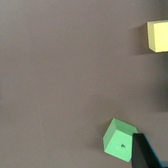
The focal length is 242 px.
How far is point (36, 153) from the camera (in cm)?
60.5
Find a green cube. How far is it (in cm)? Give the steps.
Location: (119, 139)
Edge pixels: (113, 155), (127, 124)
Apparent size = sqrt((127 - 113)^2 + (155 - 124)^2) = 34 px
Real size: about 7.6 cm
Distance from the camera = focal length * real size / apparent size = 242 * 7.6 / 34 = 54.1 cm
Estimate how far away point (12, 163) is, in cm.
61.3
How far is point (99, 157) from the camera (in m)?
0.597
